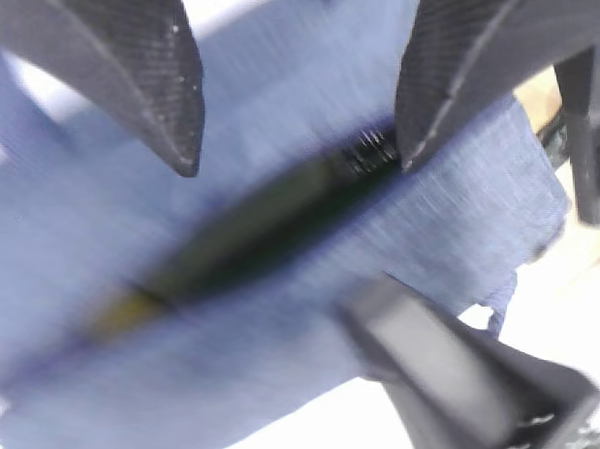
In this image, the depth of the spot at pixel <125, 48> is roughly 7.3 centimetres.
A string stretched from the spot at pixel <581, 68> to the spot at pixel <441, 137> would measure 37.0 centimetres.
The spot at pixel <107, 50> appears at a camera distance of 7.0 centimetres.
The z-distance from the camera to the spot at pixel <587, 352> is 74.0 centimetres.
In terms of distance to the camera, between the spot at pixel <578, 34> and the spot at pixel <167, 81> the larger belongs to the spot at pixel <167, 81>.
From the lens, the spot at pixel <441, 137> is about 9.9 centimetres away.
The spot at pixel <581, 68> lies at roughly 39.2 centimetres from the camera.
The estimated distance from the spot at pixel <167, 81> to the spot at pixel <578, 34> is 6.9 centimetres.
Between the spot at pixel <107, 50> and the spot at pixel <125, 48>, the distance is 0.4 centimetres.
